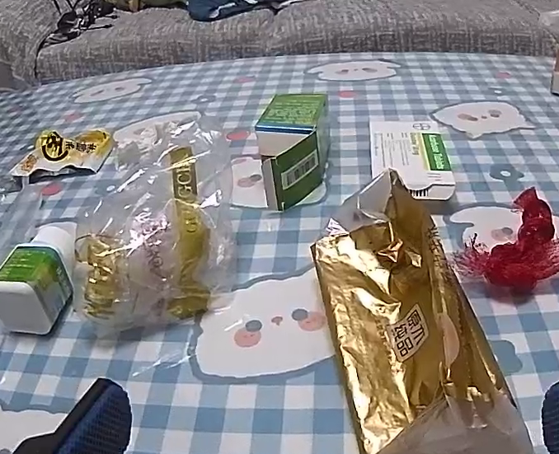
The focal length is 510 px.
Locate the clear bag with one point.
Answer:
(157, 244)

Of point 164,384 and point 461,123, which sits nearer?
point 164,384

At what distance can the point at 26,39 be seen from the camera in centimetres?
116.0

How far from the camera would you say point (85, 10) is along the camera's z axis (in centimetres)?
138.9

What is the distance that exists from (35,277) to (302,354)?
0.17 meters

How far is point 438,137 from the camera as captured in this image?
16.24 inches

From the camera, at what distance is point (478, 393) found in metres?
0.16

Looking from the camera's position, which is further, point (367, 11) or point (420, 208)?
point (367, 11)

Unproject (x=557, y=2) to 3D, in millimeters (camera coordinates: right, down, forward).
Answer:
(774, -657, 1195)

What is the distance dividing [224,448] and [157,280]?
104 millimetres

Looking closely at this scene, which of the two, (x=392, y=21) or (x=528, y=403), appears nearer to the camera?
(x=528, y=403)

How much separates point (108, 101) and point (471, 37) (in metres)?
0.80

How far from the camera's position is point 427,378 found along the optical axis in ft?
0.72

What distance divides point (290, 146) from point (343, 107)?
6.54 inches

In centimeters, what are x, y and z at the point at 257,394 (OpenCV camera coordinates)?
(-1.3, 8.6, 25.4)

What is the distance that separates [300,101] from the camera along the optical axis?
430 mm

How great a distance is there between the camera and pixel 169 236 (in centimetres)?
29.5

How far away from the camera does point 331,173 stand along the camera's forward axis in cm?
42.3

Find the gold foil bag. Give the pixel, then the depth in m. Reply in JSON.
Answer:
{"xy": [412, 334], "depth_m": 0.246}
